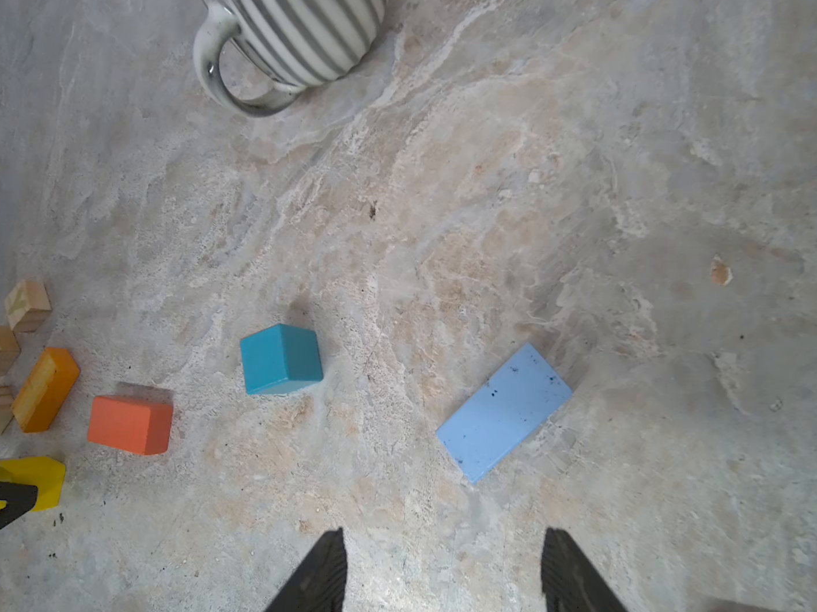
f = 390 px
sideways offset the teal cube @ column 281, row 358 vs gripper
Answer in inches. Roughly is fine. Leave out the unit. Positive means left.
3
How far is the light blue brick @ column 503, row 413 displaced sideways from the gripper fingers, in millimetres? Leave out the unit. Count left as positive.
-30
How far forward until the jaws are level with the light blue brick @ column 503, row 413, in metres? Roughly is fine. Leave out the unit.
0.08
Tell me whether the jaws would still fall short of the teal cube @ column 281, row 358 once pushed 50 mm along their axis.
Yes.
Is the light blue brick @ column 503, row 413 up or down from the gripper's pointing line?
down
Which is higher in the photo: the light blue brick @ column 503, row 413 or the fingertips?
The light blue brick @ column 503, row 413.
